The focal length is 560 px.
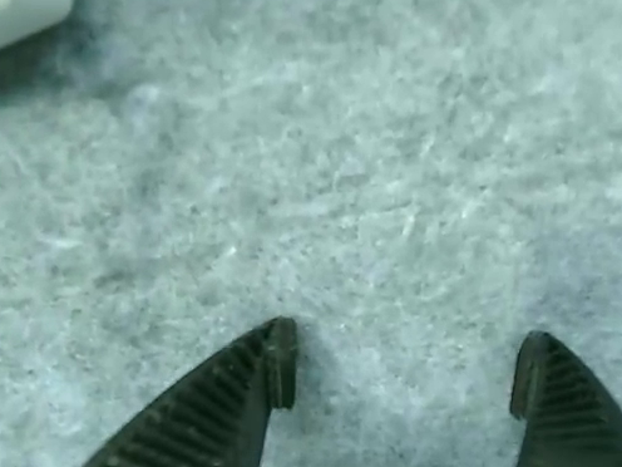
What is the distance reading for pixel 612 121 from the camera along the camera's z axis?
102 mm

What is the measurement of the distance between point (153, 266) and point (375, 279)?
0.148ft

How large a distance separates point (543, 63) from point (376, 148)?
0.110 ft

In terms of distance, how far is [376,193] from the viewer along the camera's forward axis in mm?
109

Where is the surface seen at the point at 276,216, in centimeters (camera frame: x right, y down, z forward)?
(-0.7, -0.3, 11.2)

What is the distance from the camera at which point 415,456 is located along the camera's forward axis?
4.83 inches

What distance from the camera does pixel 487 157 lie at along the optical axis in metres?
0.105

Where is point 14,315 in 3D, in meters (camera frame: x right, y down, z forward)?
(-0.062, 0.017, 0.123)

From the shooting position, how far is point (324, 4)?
101 mm

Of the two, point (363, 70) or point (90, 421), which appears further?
point (90, 421)

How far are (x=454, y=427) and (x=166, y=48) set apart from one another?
9.6cm

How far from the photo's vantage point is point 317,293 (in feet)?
0.378

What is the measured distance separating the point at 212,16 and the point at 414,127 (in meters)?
0.042

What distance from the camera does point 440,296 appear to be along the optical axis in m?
0.113

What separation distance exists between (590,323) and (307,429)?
63 mm

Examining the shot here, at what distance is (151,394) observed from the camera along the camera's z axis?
0.408 feet

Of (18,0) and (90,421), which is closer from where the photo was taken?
(18,0)

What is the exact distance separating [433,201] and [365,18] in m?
0.036

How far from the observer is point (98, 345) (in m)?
0.123

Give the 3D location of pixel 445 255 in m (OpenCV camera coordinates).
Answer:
(0.027, 0.004, 0.111)
